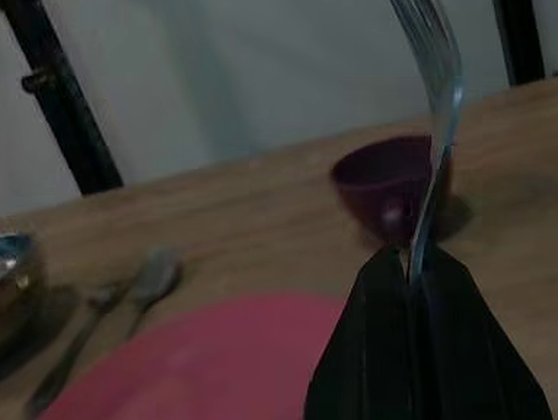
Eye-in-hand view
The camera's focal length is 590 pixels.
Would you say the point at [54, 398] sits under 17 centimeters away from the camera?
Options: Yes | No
No
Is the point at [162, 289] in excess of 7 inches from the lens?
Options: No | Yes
Yes
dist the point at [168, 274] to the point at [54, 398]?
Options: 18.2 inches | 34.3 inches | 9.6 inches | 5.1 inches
5.1 inches
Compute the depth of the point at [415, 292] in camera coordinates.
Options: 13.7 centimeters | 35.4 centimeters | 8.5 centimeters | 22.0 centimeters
8.5 centimeters
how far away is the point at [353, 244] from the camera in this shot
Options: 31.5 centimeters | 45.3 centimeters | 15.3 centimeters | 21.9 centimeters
45.3 centimeters
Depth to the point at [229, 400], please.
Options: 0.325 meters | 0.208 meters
0.325 meters
